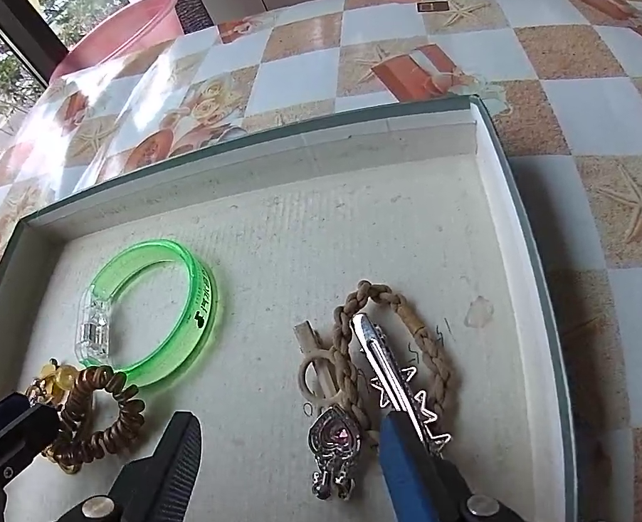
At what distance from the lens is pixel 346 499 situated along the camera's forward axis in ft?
0.437

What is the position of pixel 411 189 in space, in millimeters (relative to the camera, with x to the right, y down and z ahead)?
(43, -34, 203)

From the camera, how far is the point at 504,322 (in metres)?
0.156

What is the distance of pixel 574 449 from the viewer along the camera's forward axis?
0.317 feet

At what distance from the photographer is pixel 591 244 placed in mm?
163

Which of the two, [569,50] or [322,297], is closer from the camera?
[322,297]

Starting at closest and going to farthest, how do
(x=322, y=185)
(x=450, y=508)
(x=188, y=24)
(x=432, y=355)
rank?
(x=450, y=508) → (x=432, y=355) → (x=322, y=185) → (x=188, y=24)

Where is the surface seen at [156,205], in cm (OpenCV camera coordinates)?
(-9.6, -3.4, 24.3)

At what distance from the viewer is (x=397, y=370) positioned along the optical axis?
146mm

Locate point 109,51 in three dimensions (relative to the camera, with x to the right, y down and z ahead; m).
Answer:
(-0.583, -0.619, 1.045)

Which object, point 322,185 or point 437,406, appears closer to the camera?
point 437,406

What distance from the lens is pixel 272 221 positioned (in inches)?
8.46

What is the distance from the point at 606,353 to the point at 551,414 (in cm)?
4.5

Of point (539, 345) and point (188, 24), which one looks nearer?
point (539, 345)

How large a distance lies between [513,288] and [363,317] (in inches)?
2.41

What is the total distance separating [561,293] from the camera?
6.16 inches

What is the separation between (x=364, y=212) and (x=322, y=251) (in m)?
0.028

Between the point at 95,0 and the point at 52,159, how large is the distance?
125.1 centimetres

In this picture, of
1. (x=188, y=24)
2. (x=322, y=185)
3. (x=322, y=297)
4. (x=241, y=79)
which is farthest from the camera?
(x=188, y=24)

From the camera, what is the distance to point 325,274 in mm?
189

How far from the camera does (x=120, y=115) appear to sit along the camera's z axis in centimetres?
35.1

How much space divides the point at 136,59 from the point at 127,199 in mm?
279

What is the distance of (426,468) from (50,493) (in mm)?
190
